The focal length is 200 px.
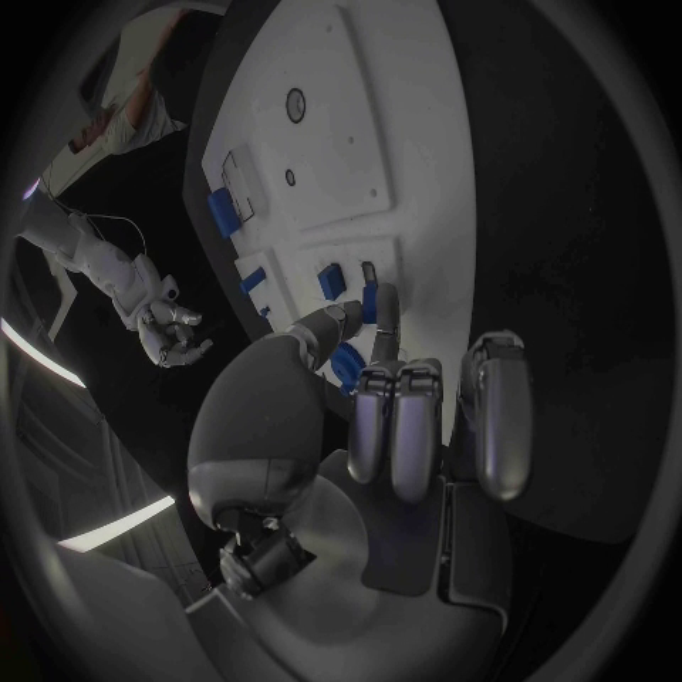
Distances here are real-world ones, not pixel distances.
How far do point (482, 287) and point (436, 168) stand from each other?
6.5cm

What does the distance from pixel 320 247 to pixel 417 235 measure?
8.7 cm

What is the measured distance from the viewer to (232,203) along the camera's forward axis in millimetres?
230

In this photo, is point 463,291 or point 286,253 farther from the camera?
point 286,253

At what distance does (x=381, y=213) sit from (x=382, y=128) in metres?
0.046

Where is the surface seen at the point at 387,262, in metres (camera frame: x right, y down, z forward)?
(0.030, -0.045, 0.128)

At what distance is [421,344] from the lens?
0.523 ft

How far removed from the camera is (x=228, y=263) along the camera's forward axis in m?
0.422

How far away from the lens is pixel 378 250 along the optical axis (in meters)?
0.128

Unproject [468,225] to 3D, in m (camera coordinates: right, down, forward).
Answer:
(0.069, -0.052, 0.087)

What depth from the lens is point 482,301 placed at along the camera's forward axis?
108mm

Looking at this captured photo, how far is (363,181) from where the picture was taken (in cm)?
10.5

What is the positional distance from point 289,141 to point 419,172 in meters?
0.103

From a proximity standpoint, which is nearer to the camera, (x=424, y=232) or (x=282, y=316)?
(x=424, y=232)

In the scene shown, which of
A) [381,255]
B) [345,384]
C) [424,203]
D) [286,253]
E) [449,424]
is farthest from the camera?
[345,384]

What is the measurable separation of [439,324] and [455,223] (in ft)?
0.205

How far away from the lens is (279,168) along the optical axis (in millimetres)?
140

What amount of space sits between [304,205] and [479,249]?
13.5cm

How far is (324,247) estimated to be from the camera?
161 millimetres

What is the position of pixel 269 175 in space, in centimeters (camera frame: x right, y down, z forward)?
(-7.7, -13.8, 16.4)

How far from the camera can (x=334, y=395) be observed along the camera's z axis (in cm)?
41.6

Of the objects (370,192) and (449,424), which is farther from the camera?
(449,424)

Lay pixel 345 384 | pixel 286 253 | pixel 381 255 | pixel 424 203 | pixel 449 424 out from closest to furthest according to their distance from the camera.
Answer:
pixel 424 203
pixel 381 255
pixel 449 424
pixel 286 253
pixel 345 384
